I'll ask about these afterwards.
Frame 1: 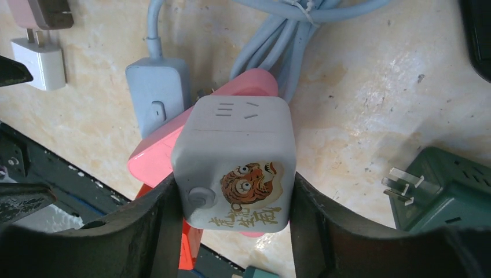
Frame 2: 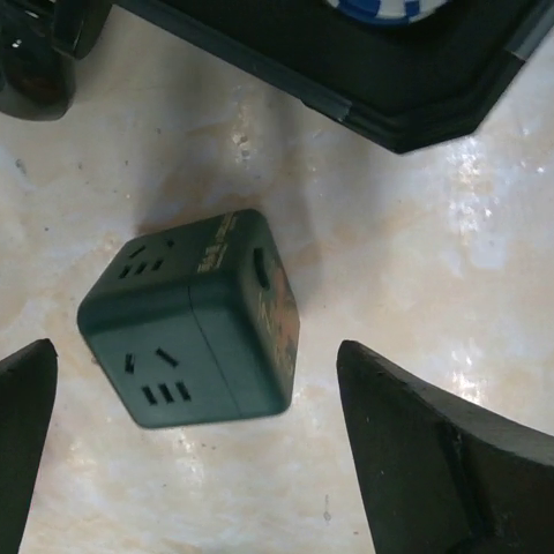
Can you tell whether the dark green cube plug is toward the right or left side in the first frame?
Right
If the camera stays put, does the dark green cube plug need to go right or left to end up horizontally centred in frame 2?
Right
